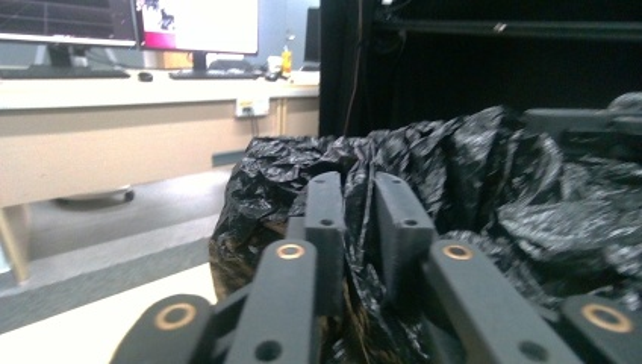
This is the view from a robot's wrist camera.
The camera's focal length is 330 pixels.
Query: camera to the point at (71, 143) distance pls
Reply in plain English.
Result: Approximately 1.22 m.
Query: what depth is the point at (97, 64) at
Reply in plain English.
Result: Roughly 1.64 m from the viewpoint.
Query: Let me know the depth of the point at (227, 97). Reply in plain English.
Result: Estimated at 1.49 m.
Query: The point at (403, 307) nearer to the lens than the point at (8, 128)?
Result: yes
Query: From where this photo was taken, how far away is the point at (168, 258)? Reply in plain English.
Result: 1.46 m, roughly.
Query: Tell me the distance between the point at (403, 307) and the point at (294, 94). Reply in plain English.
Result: About 1.69 m.
